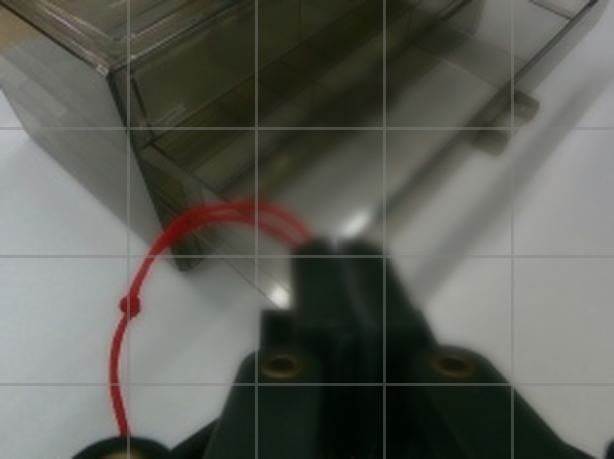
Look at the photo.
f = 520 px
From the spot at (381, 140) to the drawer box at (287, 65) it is 8.3 cm.
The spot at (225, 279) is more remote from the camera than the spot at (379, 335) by 15.2 cm.
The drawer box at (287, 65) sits 21.3 cm from the camera.
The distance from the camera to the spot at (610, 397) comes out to 19.7 cm.
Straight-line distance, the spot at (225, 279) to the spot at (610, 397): 15.9 cm.
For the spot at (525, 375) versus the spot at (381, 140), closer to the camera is the spot at (525, 375).
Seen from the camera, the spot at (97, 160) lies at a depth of 20.7 cm.
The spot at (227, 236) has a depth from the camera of 18.3 cm.
